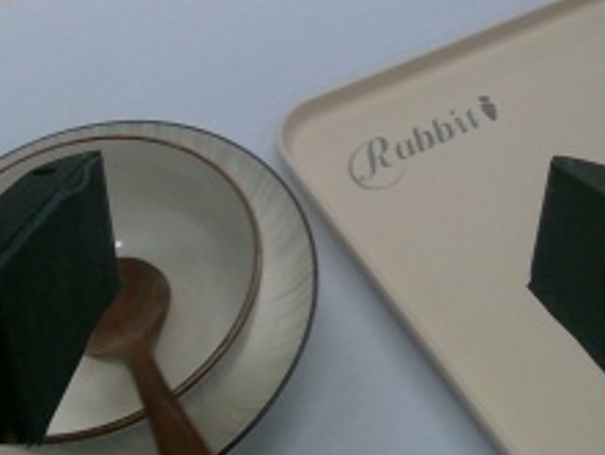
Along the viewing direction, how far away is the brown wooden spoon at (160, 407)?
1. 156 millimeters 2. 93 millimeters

1

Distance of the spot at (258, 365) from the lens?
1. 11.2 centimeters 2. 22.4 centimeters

2

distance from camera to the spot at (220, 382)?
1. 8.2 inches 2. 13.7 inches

1

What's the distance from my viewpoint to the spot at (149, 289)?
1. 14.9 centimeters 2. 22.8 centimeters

2

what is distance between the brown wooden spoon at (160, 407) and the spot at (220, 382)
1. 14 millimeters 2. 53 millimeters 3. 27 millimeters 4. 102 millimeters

2

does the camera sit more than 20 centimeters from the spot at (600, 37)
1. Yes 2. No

1

